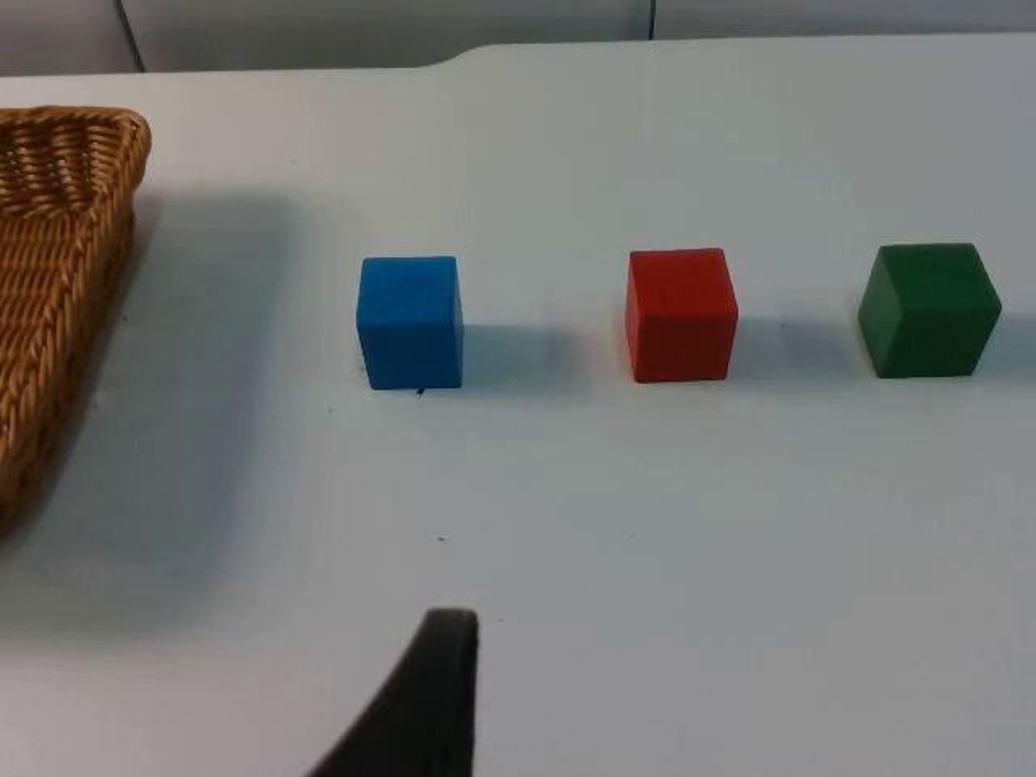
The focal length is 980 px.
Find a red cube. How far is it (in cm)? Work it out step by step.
Location: (680, 313)
Opposite edges: (678, 249), (684, 380)
Size in the image = √((684 - 678)² + (380 - 249)²) = 131 px
True size ≈ 6.9 cm
Depth = focal length · true size / size in the image = 980 · 6.9 / 131 = 51.6 cm
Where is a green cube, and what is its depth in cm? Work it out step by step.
Location: (926, 309)
Opposite edges: (858, 310), (1001, 310)
Size in the image = 1001 - 858 = 143 px
True size ≈ 7.4 cm
Depth = focal length · true size / size in the image = 980 · 7.4 / 143 = 50.7 cm
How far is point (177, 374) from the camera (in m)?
0.54
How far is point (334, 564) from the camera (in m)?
0.46
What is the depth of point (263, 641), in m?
0.43
